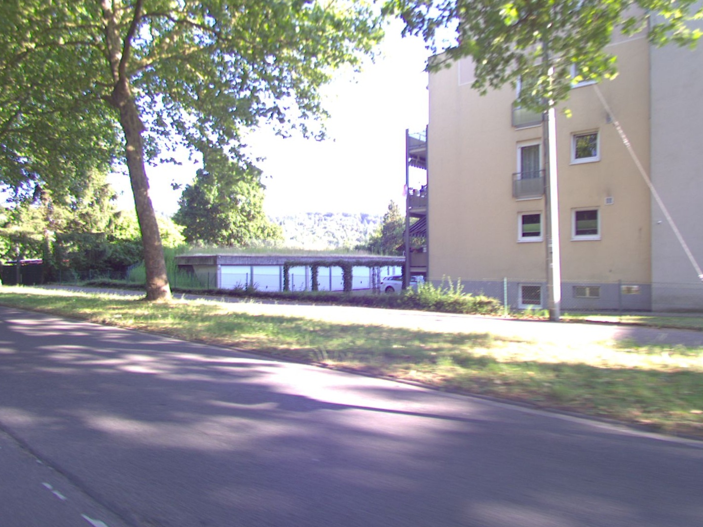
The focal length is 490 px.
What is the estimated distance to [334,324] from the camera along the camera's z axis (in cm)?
1011

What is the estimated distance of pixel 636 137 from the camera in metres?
16.6

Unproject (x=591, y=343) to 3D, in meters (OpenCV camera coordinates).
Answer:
(4.06, 1.31, 8.36)

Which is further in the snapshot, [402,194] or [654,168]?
[402,194]

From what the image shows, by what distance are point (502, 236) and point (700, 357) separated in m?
13.2

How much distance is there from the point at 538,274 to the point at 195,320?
43.2 feet

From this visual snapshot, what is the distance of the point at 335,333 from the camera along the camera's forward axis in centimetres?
933

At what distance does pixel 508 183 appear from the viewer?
19420 millimetres

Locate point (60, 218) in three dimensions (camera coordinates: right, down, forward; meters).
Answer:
(-22.35, -3.37, 37.43)

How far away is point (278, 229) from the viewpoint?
192 feet

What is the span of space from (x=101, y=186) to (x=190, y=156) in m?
29.8

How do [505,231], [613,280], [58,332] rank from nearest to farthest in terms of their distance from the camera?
[58,332]
[613,280]
[505,231]

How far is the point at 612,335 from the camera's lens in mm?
10108

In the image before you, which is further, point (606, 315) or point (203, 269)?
point (203, 269)

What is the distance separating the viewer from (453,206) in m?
21.0

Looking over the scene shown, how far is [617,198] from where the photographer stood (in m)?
16.9

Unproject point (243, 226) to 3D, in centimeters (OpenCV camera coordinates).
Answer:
(-1246, -419, 5666)

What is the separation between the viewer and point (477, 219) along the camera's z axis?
20.3 m

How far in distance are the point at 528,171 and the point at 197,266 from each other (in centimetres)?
2270

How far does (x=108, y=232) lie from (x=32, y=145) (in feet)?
55.4

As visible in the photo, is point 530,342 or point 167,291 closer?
point 530,342

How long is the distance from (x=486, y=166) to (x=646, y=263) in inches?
269

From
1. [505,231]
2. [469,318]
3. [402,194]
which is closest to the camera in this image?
[469,318]
